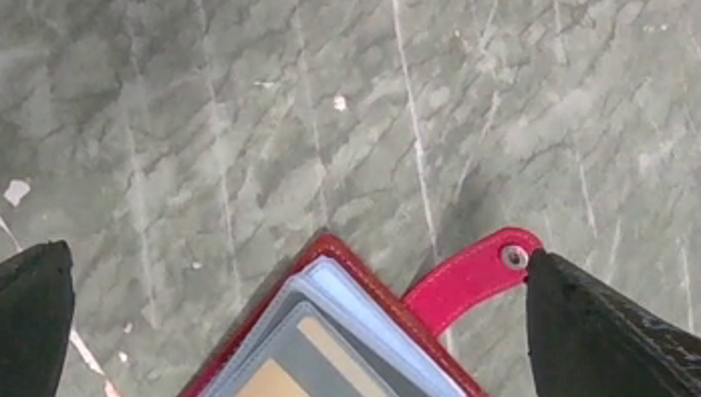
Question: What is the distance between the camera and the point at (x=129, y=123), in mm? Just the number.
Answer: 270

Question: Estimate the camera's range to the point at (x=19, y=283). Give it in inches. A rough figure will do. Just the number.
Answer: 5

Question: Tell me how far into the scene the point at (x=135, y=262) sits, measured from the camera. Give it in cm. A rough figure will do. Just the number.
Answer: 27

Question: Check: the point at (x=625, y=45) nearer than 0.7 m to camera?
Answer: Yes

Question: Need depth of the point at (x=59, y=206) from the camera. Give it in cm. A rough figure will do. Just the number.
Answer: 26

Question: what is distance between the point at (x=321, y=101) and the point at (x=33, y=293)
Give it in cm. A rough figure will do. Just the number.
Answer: 18

